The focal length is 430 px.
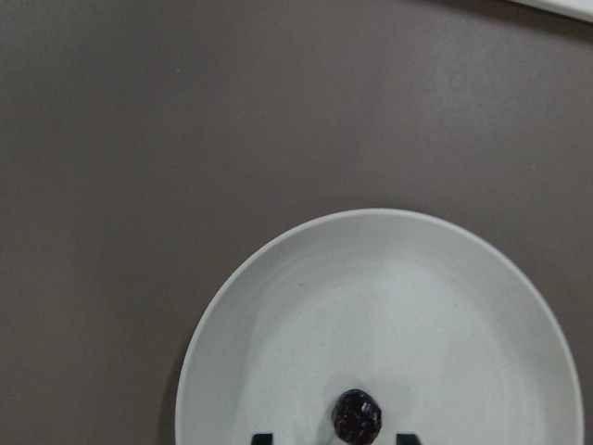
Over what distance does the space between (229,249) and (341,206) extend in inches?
2.76

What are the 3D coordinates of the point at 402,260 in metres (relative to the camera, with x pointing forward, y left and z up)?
(0.239, -0.059, -0.022)

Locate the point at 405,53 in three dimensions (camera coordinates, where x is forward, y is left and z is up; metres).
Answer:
(0.269, -0.068, 0.105)

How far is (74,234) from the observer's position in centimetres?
24.7

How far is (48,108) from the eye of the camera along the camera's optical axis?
0.260 m

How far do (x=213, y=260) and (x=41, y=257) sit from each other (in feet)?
0.323

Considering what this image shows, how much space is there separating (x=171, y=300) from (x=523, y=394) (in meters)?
0.197

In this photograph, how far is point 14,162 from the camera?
0.833 ft

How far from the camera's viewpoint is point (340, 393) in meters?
0.230

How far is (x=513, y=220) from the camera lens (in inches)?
9.93

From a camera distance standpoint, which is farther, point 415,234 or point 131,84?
point 131,84

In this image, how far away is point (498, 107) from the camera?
0.264 m

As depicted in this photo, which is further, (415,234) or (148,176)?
(148,176)

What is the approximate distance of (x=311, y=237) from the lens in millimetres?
229

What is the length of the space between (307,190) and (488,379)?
0.473ft

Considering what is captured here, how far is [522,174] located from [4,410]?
322 mm

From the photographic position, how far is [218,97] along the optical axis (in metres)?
0.262

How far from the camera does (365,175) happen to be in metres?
0.255

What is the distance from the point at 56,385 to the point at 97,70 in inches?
7.28

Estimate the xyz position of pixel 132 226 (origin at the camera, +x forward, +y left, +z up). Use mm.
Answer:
(248, 96, -3)

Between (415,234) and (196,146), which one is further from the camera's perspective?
(196,146)
